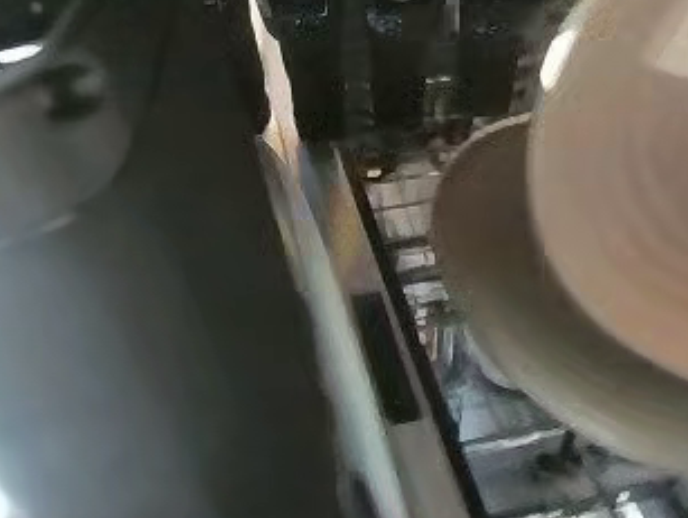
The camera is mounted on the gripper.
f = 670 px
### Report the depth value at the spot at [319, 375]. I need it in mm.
72 millimeters

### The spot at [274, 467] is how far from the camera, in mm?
69 millimeters

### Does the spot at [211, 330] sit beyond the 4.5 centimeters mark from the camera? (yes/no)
yes

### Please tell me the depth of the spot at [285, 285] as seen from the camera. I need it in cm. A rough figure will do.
7 centimeters

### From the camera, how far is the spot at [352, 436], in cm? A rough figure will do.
7 centimeters

